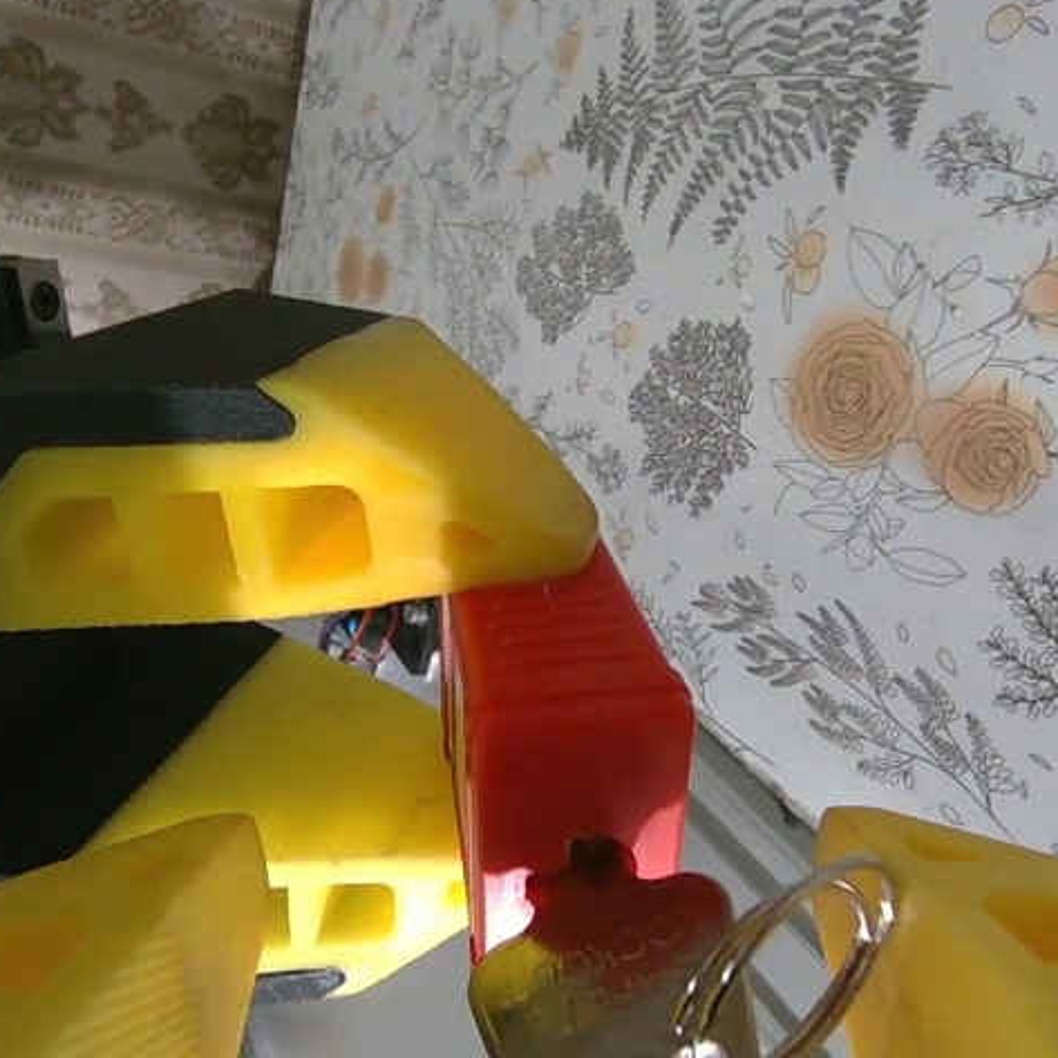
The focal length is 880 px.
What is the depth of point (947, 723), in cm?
21.0
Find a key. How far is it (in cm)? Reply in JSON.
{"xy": [580, 987], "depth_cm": 7.3}
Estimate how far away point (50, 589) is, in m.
0.09
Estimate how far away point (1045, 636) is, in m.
0.19
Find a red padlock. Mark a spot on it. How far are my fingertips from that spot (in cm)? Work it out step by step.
Where the fingertips would meet: pixel (541, 853), depth ≈ 9.3 cm
Red padlock: pixel (564, 712), depth ≈ 7.5 cm
Forward = object depth − fingertip depth = 7.5 − 9.3 = -1.8 cm
Right of the fingertips ≈ 0.2 cm
Down from the fingertips ≈ -1.9 cm
Straight-line distance = √(forward² + right² + down²) = √((-1.8)² + 0.2² + (-1.9)²) = 2.6 cm
